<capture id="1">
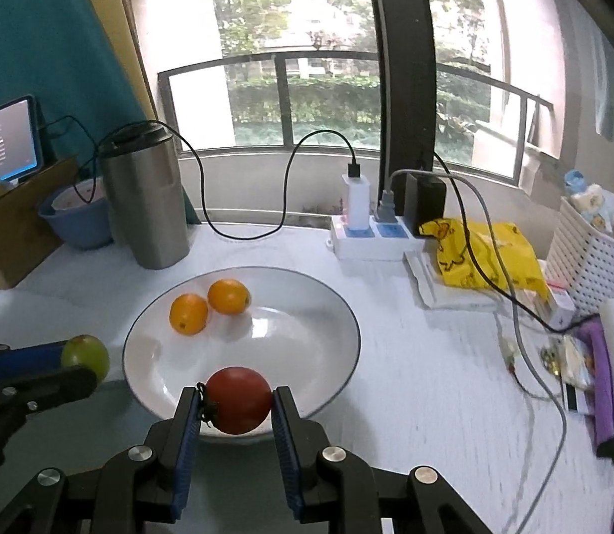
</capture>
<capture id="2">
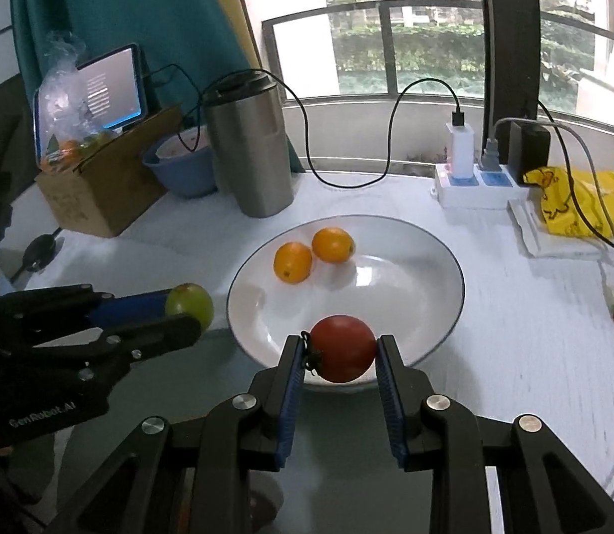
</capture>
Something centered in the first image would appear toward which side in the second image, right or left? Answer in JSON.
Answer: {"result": "right"}
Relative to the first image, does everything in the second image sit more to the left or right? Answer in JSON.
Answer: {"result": "right"}
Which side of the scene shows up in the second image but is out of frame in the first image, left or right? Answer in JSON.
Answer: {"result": "left"}
